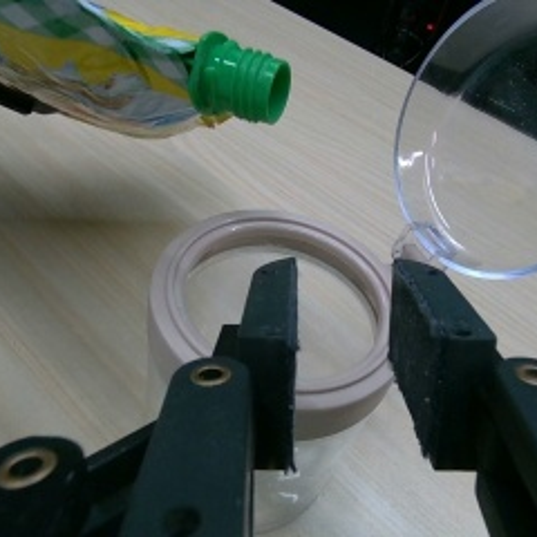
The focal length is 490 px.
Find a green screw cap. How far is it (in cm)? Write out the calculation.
Pixel: (240, 79)
Edge pixels: (193, 69), (289, 90)
Span in the image = √((289 − 193)² + (90 − 69)²) = 98 px
Real span ≈ 2.4 cm
Distance = focal length × real span ÷ span in the image = 490 × 2.4 ÷ 98 = 12.0 cm
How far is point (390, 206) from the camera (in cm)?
36.5
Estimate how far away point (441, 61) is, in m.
0.151
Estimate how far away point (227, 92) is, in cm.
11.7
